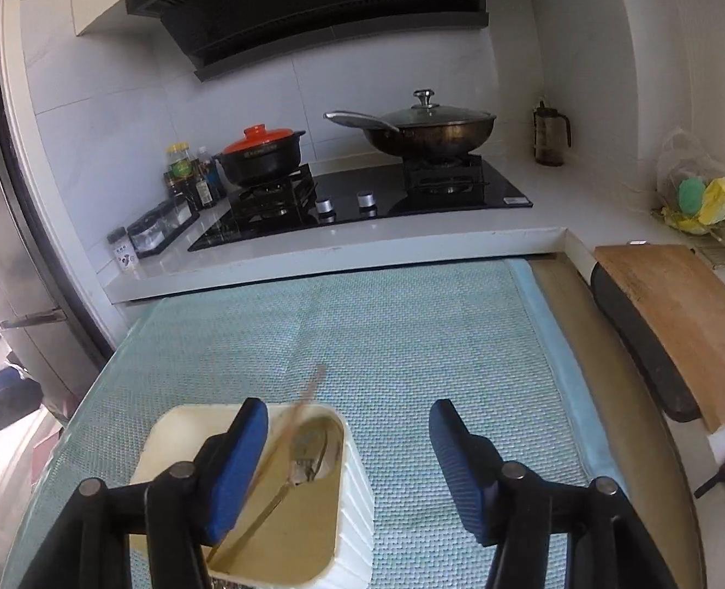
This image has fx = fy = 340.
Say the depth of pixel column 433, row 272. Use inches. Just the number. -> 21.7
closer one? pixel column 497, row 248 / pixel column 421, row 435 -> pixel column 421, row 435
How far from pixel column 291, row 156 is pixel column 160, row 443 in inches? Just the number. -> 28.8
